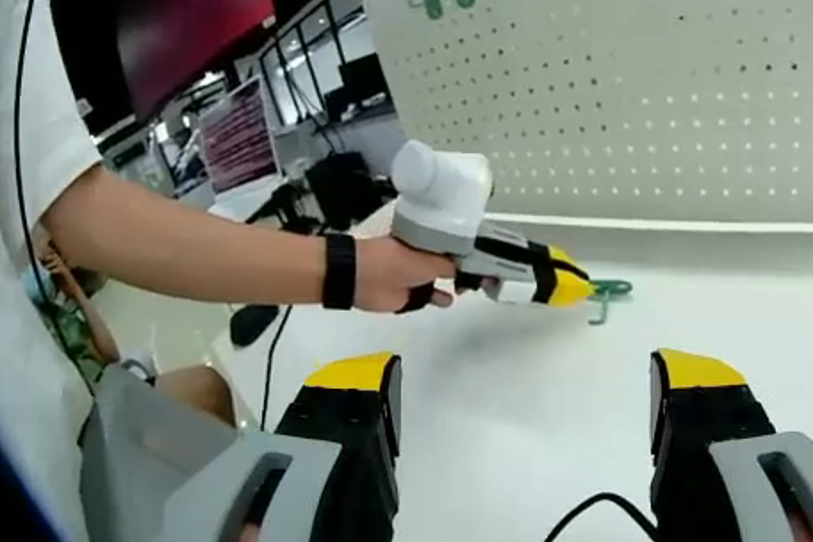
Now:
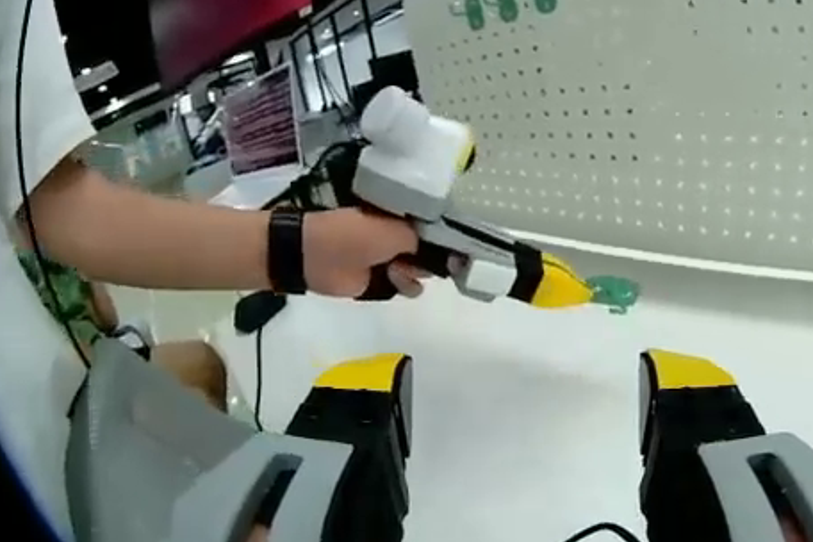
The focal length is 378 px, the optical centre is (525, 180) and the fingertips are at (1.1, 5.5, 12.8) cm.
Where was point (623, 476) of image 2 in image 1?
[624, 448]
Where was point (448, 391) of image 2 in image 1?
[443, 380]
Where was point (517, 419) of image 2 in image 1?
[515, 401]
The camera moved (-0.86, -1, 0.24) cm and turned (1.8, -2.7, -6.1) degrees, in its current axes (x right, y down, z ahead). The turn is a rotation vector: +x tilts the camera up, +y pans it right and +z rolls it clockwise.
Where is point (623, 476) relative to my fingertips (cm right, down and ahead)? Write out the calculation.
Same point in image 1: (624, 448)
Lens distortion: too large to triangulate
Estimated depth ≈ 19.1 cm
Right of the camera ≈ 6.6 cm
Down from the camera ≈ 20.1 cm
Offset = (right, down, depth) - fingertips = (6.6, 20.1, 19.1) - (1.1, 5.5, 12.8) = (5.5, 14.6, 6.3) cm
Between the fingers? no
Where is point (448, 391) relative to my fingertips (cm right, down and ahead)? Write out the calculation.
Same point in image 1: (443, 380)
Lens distortion: too large to triangulate
Estimated depth ≈ 29.6 cm
Right of the camera ≈ -6.9 cm
Down from the camera ≈ 18.9 cm
Offset = (right, down, depth) - fingertips = (-6.9, 18.9, 29.6) - (1.1, 5.5, 12.8) = (-8.0, 13.4, 16.8) cm
Between the fingers? no
